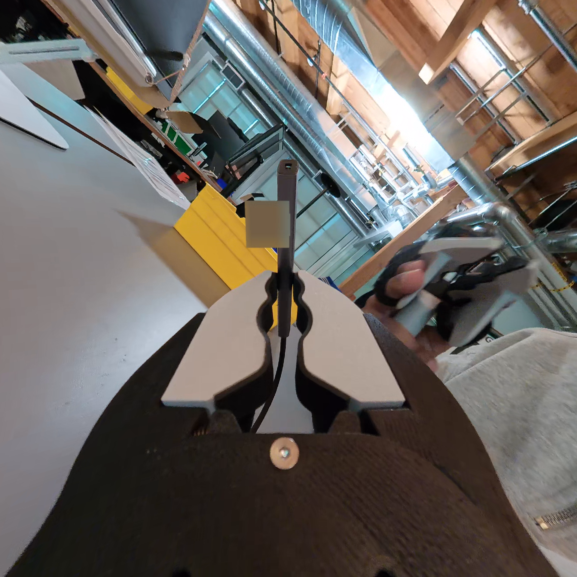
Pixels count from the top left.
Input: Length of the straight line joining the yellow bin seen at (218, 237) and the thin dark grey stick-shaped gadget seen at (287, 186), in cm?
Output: 36.2 cm
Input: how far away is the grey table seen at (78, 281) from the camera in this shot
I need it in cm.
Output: 17.7 cm
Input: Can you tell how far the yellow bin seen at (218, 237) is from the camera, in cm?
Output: 44.0 cm
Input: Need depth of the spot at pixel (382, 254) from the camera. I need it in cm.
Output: 293.4 cm
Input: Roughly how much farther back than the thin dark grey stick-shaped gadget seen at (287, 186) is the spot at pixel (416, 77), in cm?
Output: 218.2 cm
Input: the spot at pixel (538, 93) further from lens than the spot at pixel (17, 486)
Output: Yes
